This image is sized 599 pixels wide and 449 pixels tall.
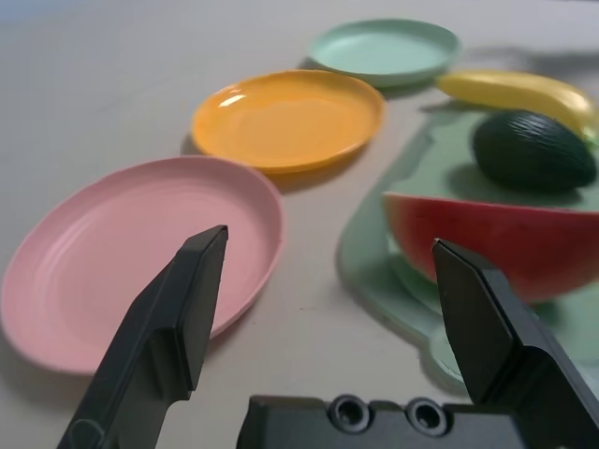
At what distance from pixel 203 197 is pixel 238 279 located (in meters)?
0.092

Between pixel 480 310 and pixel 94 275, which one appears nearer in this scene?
pixel 480 310

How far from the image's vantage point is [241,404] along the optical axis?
19.7cm

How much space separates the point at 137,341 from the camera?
0.074 m

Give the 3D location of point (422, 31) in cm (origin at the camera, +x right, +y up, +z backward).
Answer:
(17.3, 27.5, -51.4)

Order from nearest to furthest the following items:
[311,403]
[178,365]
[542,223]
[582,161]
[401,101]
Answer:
[311,403]
[178,365]
[542,223]
[582,161]
[401,101]

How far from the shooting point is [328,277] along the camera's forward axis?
247 mm

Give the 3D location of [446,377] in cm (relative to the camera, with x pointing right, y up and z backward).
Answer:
(7.6, -7.7, -18.8)

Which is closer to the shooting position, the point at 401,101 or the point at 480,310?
the point at 480,310

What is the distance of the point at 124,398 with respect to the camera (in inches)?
2.59

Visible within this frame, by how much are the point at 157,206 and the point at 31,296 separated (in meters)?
0.111

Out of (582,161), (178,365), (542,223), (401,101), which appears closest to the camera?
(178,365)

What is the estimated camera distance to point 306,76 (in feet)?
1.427

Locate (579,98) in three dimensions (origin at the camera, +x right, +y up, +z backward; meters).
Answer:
(0.236, 0.108, -0.308)

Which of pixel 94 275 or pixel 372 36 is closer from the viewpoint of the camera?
pixel 94 275

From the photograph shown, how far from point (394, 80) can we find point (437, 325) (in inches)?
11.72

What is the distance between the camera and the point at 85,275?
266mm

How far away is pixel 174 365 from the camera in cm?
8.5

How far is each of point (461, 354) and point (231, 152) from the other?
0.986ft

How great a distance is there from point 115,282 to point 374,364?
18.6 cm

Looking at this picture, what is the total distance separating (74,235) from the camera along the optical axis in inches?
11.36

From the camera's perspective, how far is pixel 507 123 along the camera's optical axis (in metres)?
0.252
